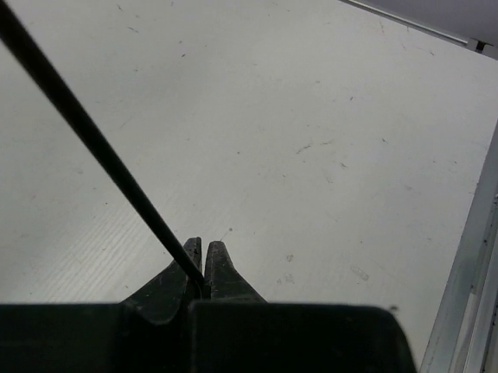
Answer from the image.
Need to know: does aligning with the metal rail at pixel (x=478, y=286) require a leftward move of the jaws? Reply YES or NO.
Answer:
NO.
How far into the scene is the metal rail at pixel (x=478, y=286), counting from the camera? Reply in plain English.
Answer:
Along the camera's viewing axis, the metal rail at pixel (x=478, y=286) is 24.6 centimeters out.
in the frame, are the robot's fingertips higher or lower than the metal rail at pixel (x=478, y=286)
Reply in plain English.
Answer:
The robot's fingertips are higher in the frame.
